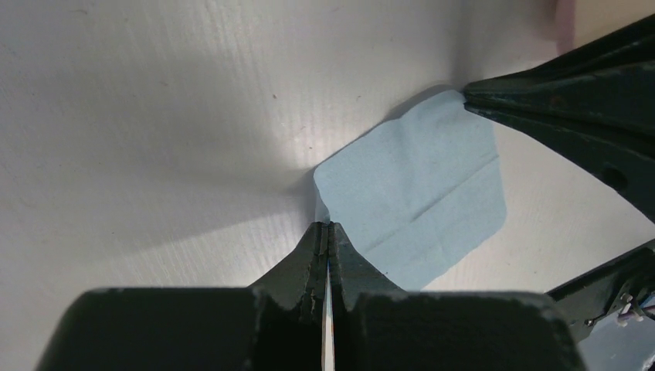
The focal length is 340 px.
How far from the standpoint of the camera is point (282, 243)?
17.0 centimetres

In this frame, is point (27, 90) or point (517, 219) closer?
point (27, 90)

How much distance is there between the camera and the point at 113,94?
0.110 metres

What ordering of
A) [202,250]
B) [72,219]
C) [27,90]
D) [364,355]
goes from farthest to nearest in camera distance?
[202,250] > [72,219] > [27,90] > [364,355]

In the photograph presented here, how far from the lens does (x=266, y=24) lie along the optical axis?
121mm

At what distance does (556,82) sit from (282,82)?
102mm

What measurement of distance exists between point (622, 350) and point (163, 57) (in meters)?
0.828

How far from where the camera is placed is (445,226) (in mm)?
221

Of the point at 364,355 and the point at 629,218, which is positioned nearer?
the point at 364,355

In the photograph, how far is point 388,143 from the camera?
6.70 inches

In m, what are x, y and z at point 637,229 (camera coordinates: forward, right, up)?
(0.369, 0.325, -0.041)

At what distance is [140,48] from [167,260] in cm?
8.8

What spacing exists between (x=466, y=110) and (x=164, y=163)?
0.140 metres

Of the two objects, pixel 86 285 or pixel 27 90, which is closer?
pixel 27 90

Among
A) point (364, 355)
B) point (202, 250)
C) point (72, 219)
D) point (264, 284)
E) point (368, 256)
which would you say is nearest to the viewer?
point (364, 355)

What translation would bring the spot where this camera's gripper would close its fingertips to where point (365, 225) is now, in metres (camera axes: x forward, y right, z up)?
(0.040, 0.016, 0.000)

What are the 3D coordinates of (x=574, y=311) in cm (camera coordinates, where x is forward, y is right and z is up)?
(40.3, 27.9, -14.3)

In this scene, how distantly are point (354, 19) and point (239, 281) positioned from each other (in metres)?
0.133

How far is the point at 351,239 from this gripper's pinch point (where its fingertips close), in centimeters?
4.2

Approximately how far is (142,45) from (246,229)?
0.085 m

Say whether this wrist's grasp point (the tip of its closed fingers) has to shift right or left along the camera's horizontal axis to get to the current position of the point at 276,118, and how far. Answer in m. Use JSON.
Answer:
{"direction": "left", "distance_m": 0.025}

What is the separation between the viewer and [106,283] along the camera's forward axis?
0.457ft

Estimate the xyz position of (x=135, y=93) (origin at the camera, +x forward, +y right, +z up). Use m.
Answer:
(0.113, -0.071, 0.034)

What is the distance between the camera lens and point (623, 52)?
121mm

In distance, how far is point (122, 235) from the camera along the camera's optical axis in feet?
0.437

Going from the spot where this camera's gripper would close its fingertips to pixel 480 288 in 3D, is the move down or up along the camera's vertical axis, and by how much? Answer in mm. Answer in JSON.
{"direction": "down", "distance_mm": 61}

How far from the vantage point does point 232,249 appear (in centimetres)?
15.9
